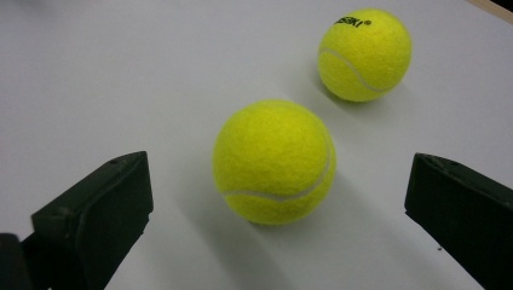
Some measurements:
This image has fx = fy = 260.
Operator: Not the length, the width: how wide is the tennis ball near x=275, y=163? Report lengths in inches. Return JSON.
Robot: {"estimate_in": 2.4}
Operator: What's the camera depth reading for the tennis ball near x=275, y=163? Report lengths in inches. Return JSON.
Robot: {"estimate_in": 4.5}
